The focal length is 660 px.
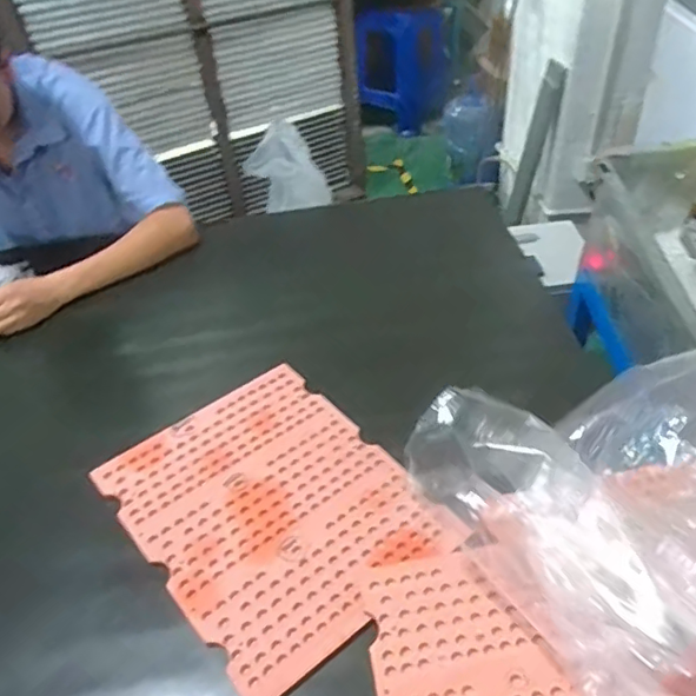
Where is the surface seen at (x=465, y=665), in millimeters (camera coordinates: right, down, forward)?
(111, 300, 598)

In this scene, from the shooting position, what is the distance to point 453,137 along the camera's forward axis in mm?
2522

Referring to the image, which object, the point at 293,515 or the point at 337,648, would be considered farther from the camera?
the point at 293,515

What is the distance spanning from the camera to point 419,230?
3.576 ft

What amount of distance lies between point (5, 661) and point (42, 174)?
83.4 cm

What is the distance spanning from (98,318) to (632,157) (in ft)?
2.978

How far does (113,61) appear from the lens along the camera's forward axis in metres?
1.880

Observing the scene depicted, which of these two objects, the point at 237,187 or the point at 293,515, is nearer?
the point at 293,515

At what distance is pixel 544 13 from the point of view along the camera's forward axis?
196.7cm

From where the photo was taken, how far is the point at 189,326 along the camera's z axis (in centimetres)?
103.9

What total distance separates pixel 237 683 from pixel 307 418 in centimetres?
32.9

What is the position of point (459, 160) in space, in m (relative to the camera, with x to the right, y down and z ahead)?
(0.444, -0.735, 2.602)

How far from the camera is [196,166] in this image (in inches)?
87.54

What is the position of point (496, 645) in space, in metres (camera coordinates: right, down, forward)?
(0.142, 0.286, 0.608)

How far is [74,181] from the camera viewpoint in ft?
3.890

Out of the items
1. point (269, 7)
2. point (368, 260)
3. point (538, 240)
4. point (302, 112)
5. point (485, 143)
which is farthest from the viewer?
point (485, 143)

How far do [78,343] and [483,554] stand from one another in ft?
2.284

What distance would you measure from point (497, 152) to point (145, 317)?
1.682 m

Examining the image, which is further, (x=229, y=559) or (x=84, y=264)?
(x=84, y=264)

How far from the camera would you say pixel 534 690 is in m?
0.573

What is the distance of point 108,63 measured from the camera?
186.5 centimetres

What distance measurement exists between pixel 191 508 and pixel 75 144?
27.00 inches

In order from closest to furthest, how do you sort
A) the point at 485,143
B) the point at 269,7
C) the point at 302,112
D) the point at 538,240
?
1. the point at 538,240
2. the point at 269,7
3. the point at 302,112
4. the point at 485,143
